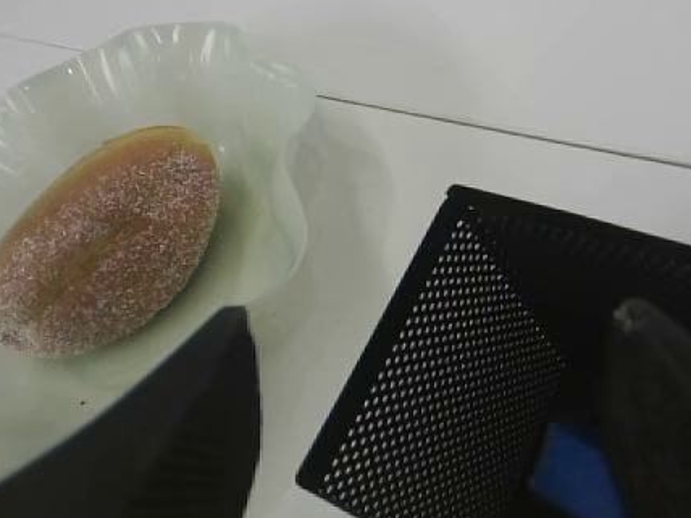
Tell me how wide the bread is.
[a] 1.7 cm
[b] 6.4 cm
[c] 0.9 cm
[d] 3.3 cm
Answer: [b]
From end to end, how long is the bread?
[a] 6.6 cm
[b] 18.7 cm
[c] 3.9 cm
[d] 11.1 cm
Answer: [d]
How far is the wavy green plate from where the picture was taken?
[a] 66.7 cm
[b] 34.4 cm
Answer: [b]
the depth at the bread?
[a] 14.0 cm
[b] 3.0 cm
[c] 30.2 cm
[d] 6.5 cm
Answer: [c]
